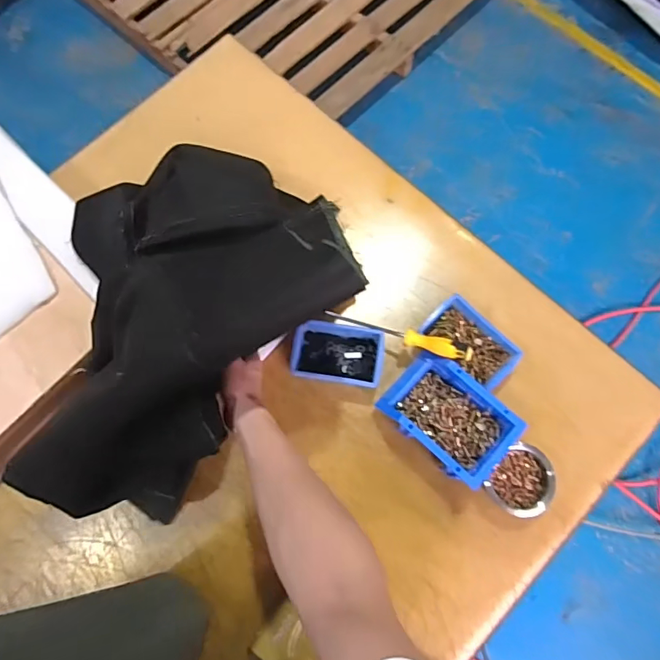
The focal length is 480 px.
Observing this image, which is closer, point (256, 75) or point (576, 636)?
point (256, 75)

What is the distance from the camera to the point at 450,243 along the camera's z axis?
862 millimetres

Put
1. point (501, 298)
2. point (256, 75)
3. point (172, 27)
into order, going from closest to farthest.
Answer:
point (501, 298), point (256, 75), point (172, 27)

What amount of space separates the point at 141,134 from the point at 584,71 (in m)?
1.581

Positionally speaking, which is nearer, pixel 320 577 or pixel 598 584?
pixel 320 577

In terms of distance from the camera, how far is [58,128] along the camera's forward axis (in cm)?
168.7

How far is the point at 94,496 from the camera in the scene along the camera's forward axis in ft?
1.934

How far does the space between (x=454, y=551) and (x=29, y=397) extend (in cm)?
67.0

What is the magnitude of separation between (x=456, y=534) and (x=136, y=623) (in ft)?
1.493

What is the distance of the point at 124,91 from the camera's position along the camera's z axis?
178.2 centimetres

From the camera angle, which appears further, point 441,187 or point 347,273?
point 441,187

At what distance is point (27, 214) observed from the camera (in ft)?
2.482

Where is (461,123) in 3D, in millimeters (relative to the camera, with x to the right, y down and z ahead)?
(449, -707, 1645)

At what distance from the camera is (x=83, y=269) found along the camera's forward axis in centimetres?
73.6

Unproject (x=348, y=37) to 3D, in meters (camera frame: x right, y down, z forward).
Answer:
(0.063, -1.021, 1.678)

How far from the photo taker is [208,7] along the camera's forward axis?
172.2cm

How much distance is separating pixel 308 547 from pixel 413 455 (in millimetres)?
360

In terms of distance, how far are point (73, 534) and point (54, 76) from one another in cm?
179.4

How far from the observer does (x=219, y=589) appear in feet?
2.328

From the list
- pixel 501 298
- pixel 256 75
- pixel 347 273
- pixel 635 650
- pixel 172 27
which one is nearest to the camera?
pixel 347 273

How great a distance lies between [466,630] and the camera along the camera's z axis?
0.701 m

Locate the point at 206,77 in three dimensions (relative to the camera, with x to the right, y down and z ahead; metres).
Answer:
(-0.246, -0.504, 0.960)

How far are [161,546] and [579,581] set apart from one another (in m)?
1.190
